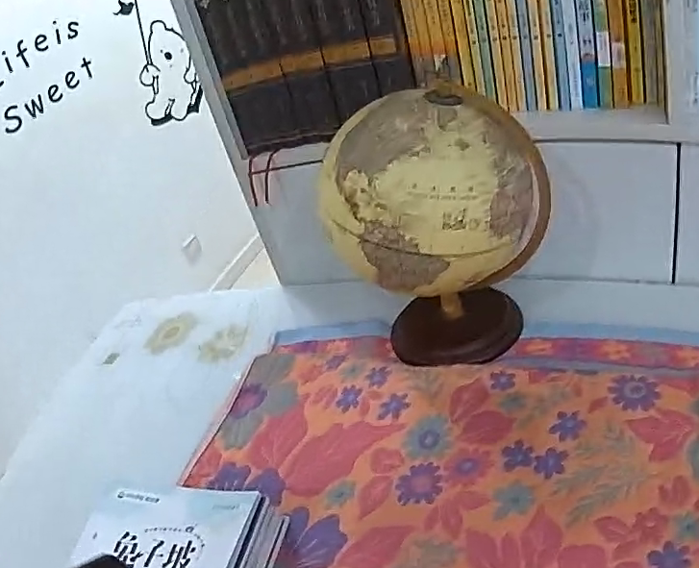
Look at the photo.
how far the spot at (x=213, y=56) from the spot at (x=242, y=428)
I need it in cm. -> 43.8 cm
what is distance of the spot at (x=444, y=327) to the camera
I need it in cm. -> 61.6 cm
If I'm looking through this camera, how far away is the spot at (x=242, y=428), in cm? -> 58.6 cm
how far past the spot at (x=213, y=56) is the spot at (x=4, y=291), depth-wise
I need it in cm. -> 88.8 cm
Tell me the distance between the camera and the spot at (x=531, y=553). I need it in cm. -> 38.2 cm
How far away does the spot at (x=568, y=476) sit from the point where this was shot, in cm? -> 42.9 cm
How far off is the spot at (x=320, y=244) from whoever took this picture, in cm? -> 77.3 cm
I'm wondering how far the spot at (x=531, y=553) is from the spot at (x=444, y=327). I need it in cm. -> 27.8 cm
